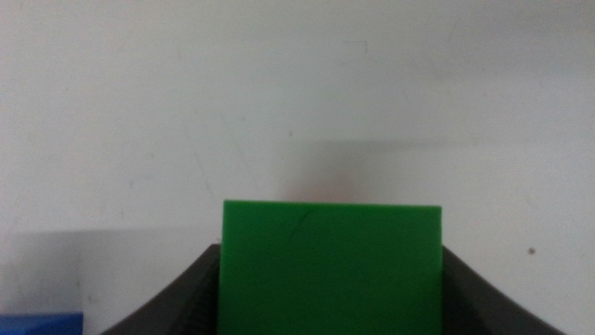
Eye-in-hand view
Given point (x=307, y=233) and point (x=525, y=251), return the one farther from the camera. point (x=525, y=251)
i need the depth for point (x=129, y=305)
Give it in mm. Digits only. 225
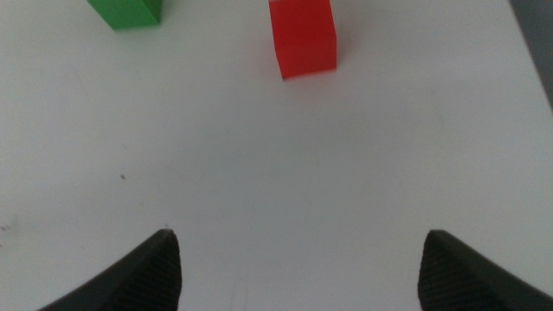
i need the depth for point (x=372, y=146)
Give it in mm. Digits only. 334
